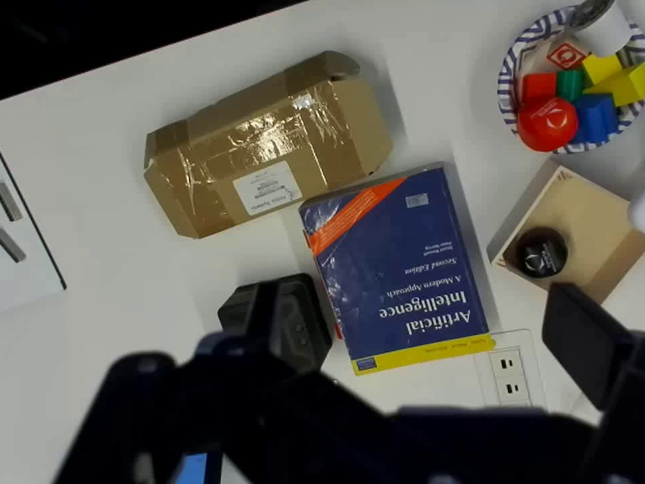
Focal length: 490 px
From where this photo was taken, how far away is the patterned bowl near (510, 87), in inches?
21.2 inches
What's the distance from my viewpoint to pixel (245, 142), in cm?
57.9 centimetres
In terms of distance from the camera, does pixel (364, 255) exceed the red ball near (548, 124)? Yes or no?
yes
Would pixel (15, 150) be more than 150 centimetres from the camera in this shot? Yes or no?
no
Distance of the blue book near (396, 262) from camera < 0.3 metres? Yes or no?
no
